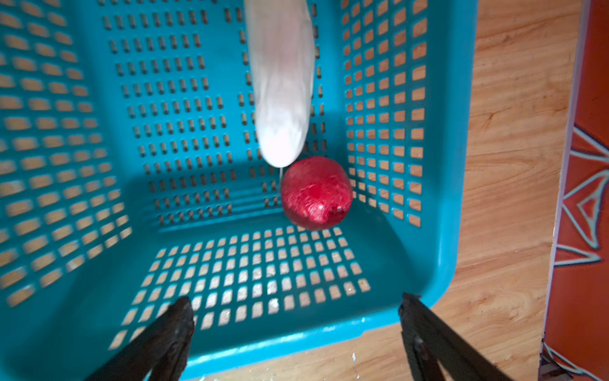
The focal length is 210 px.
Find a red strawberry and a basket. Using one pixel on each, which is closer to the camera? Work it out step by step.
Red strawberry: at (316, 193), depth ~ 16.1 cm
Basket: at (438, 231), depth ~ 12.6 cm
Comparison: 12.6 < 16.1
Closer: basket
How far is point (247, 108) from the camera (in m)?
0.191
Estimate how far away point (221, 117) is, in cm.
19.1
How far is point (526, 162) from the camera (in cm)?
25.2
